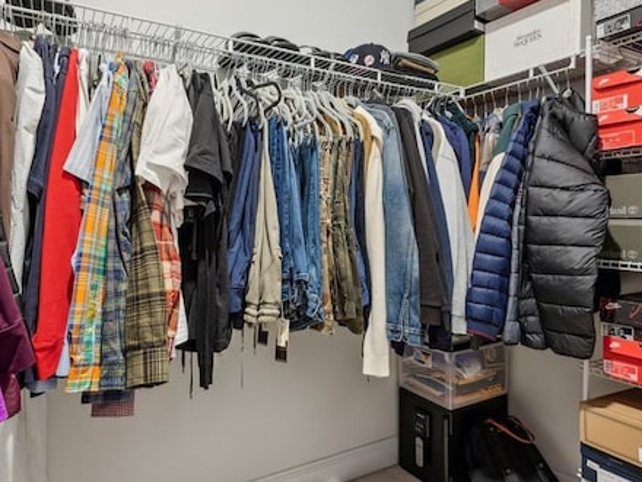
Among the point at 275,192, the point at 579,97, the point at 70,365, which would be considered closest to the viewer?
the point at 70,365

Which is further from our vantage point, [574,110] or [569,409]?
[569,409]

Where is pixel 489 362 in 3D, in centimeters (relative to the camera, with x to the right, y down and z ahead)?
(79, 57, 221)

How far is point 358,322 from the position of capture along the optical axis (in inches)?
60.0

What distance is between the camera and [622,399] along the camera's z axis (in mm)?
1573

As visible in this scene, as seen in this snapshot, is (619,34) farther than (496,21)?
No

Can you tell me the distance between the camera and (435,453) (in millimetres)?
2128

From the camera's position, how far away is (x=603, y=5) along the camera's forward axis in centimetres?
158

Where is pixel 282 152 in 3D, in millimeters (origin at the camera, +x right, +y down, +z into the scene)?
(-111, -259, 1461)

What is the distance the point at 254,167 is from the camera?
55.4 inches

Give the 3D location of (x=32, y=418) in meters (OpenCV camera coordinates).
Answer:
(-0.82, 0.51, 1.43)

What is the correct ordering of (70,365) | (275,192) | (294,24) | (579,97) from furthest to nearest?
1. (294,24)
2. (579,97)
3. (275,192)
4. (70,365)

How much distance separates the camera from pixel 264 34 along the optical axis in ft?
6.74

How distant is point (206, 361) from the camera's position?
51.3 inches

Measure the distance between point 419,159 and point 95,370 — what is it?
109 cm

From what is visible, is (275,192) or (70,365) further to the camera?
(275,192)

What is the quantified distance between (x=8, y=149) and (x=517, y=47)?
70.9 inches

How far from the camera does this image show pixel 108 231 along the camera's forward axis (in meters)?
1.16

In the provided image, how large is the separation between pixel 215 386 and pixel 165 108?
114 cm

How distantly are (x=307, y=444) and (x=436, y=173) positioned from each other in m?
1.34

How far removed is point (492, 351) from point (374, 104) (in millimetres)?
1266

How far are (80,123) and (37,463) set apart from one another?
965mm

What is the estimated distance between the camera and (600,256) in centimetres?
155
